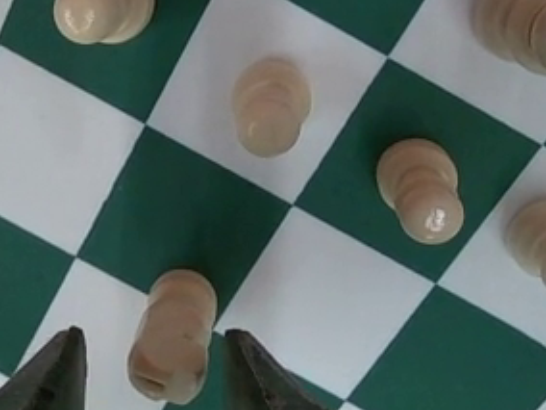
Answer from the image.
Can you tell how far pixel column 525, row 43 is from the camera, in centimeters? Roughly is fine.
13 cm.

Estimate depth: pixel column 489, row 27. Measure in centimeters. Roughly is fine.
15 cm.

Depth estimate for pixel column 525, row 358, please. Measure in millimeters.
180 mm.

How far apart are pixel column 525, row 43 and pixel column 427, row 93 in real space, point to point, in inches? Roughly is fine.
1 in.

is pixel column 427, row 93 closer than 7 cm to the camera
No.

